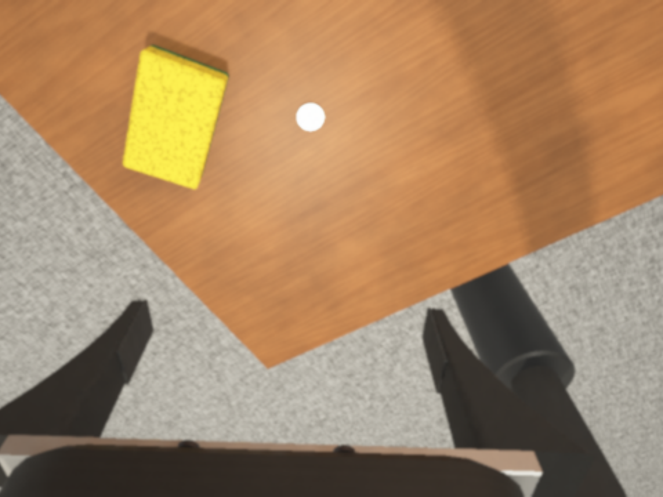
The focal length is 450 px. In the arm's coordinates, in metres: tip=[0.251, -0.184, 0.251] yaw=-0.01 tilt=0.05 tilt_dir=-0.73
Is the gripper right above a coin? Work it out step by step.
Coin: at (310, 116)
Spot straight below the gripper: (297, 115)
Offset right in the picture ≈ 0.010 m
Offset up in the picture ≈ -0.001 m
Picture right, in the arm's axes = (cos(yaw), sin(yaw)) = (cos(-0.01), sin(-0.01)) = (1.000, -0.010)
Picture up, in the arm's axes = (-sin(yaw), cos(yaw)) = (0.010, 1.000)
Move = offset right × picture right + offset up × picture up = 0.010 × (1.000, -0.010) + (-0.001) × (0.010, 1.000) = (0.010, -0.001) m
Target = tip + move = (0.251, -0.184) + (0.010, -0.001) = (0.261, -0.185) m
Distance to move = √(0.010² + (-0.001)²) = 0.010 m
Lined up (within 0.02 m)? 0.010 < 0.02, so yes
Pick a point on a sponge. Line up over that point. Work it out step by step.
Sponge: at (173, 116)
Spot straight below the gripper: (297, 115)
Offset right in the picture ≈ -0.090 m
Offset up in the picture ≈ 0.005 m
Picture right, in the arm's axes = (cos(yaw), sin(yaw)) = (cos(-0.01), sin(-0.01)) = (1.000, -0.010)
Picture up, in the arm's axes = (-sin(yaw), cos(yaw)) = (0.010, 1.000)
Move = offset right × picture right + offset up × picture up = -0.090 × (1.000, -0.010) + 0.005 × (0.010, 1.000) = (-0.090, 0.006) m
Target = tip + move = (0.251, -0.184) + (-0.090, 0.006) = (0.161, -0.178) m
Distance to move = √((-0.090)² + 0.006²) = 0.090 m
Lined up before the move (within 0.02 m)? 0.090 ≥ 0.02, so no
